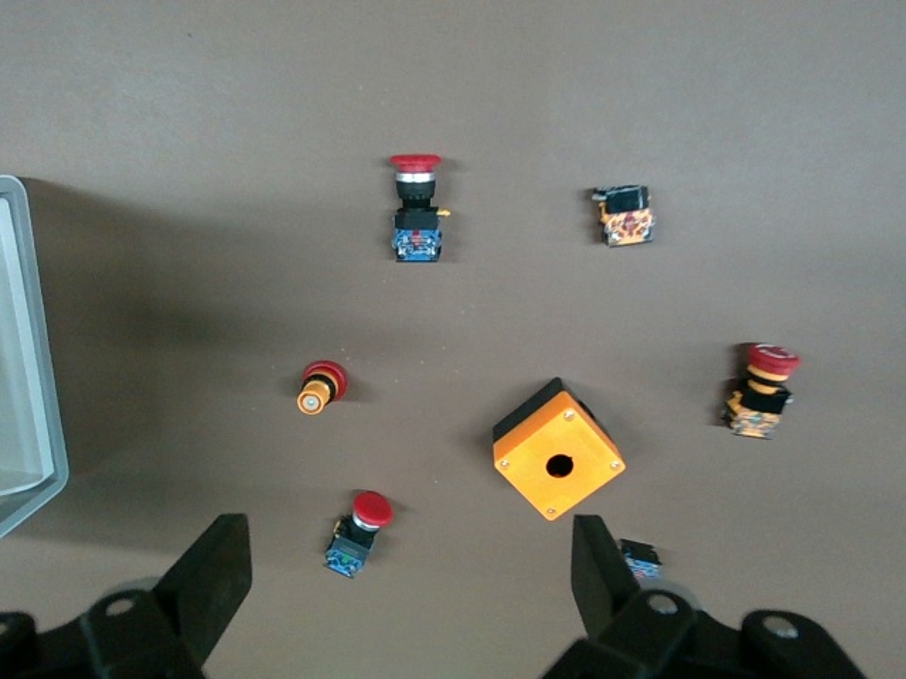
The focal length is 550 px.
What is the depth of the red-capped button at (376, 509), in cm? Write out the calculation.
Real span ≈ 3.4 cm
Edges: (354, 509), (391, 509)
Apparent span = 391 − 354 = 37 px
Distance from the camera = focal length × real span / apparent span = 550 × 3.4 / 37 = 50.5 cm
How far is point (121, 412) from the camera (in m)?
0.50
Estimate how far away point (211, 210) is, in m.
0.44
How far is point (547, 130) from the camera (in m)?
0.41
